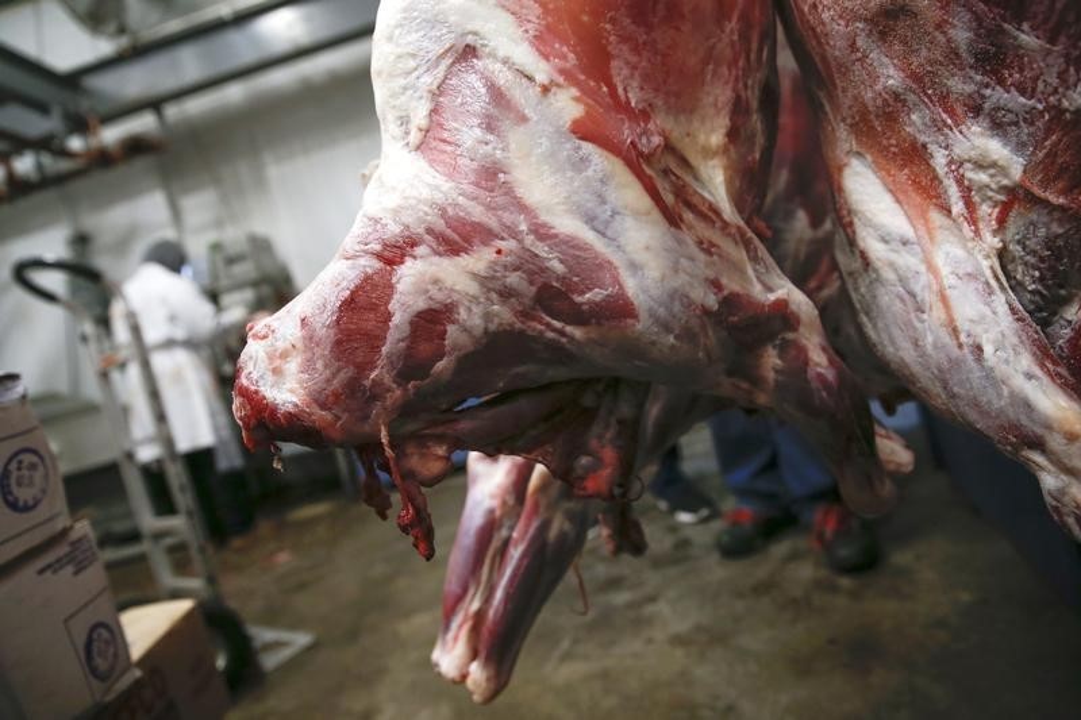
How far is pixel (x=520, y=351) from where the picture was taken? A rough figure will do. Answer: 1.2 m
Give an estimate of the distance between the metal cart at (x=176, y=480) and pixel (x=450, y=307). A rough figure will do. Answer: 1.7 m
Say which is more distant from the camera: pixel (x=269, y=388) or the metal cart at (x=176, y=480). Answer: the metal cart at (x=176, y=480)
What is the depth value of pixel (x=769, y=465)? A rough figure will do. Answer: 2.8 m
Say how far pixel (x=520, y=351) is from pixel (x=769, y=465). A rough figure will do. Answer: 1.8 m
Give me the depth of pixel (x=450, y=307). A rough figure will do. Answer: 1.2 m
